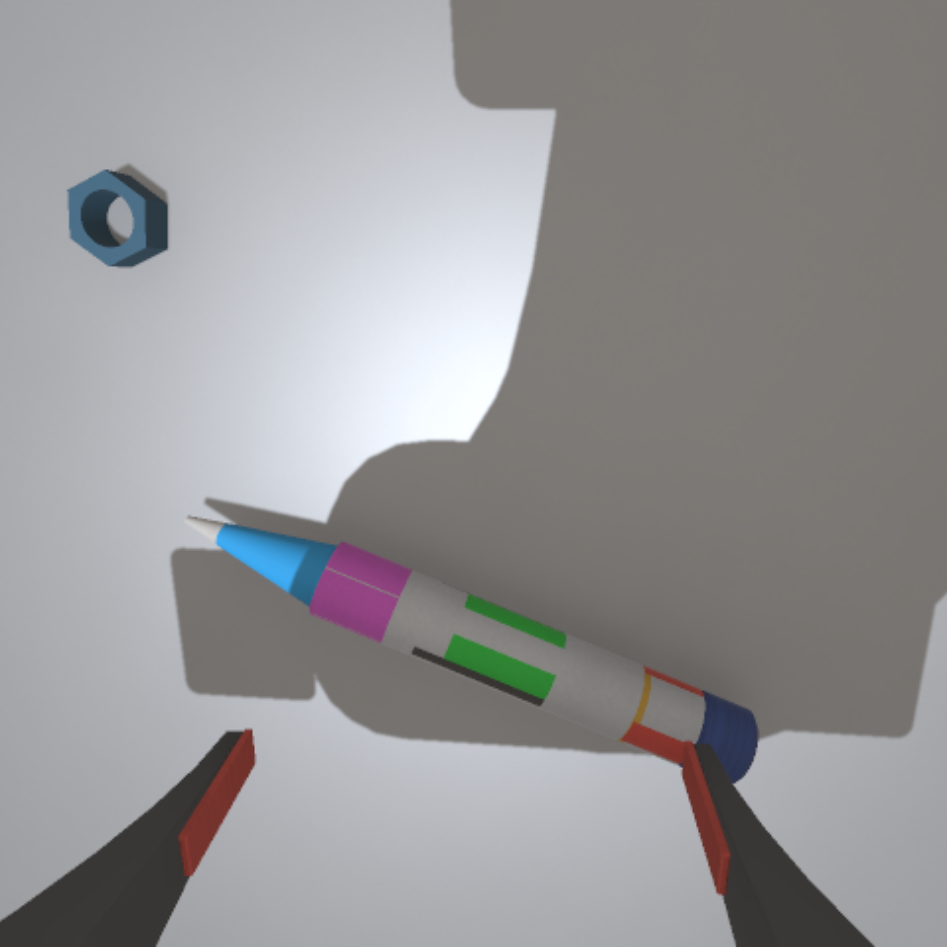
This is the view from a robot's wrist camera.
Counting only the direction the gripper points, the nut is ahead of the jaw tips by 1.9 centimetres.
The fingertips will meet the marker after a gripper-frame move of 0.5 centimetres to the right, 1.8 centimetres up and 0.4 centimetres forward.
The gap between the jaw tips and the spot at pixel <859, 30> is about 12.8 centimetres.
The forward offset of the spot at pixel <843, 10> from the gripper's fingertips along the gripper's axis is 1.6 centimetres.
